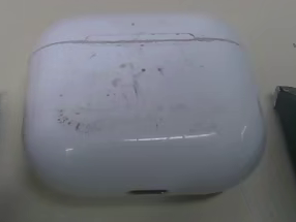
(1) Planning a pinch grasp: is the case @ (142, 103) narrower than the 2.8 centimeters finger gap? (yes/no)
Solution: No.
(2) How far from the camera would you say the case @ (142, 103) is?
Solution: 8.2 centimeters.
